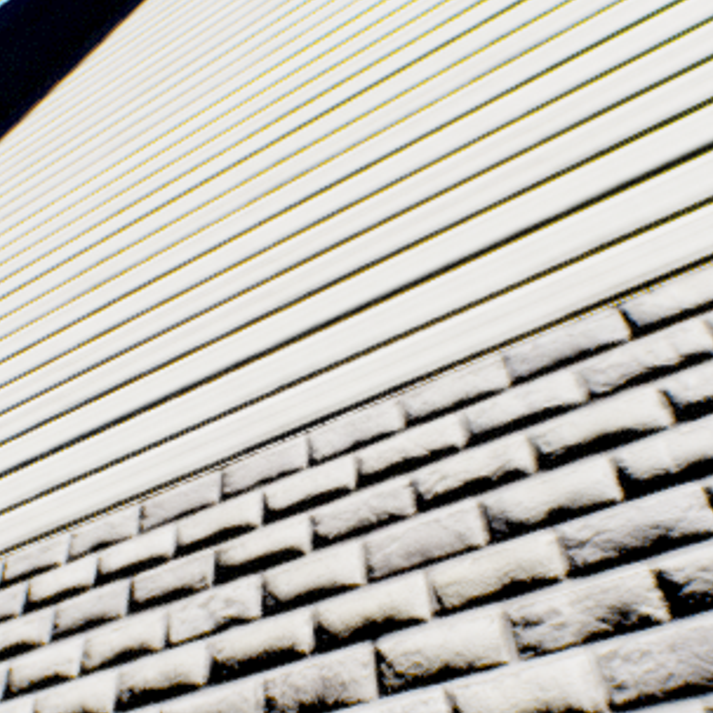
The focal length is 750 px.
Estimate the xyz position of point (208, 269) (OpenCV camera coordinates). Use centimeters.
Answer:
(-52, -29, 261)

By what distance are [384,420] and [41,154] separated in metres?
3.54

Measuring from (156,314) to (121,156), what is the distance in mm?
1491

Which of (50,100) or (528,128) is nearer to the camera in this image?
(528,128)

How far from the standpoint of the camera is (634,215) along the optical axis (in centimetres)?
180

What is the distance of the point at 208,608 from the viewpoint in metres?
1.63

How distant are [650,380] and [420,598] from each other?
615 mm

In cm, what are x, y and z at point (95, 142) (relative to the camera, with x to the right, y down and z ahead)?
(-140, -112, 407)

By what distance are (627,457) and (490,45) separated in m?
1.73

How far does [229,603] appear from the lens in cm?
161

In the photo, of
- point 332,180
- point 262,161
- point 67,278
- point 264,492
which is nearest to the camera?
point 264,492

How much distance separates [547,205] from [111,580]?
145cm

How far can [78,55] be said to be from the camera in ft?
17.9

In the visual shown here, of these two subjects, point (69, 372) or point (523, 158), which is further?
point (69, 372)

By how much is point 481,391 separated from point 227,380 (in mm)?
803

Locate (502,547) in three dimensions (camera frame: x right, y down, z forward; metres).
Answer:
(0.27, 0.36, 1.40)

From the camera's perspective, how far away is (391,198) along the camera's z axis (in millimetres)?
2338

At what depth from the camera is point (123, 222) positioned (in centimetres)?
322

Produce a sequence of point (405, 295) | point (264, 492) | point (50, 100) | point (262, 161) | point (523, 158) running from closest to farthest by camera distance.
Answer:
point (264, 492) → point (405, 295) → point (523, 158) → point (262, 161) → point (50, 100)

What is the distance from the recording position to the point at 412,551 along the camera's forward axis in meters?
1.48

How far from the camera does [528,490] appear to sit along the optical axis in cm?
145

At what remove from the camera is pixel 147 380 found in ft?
7.71

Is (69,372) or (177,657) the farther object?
(69,372)
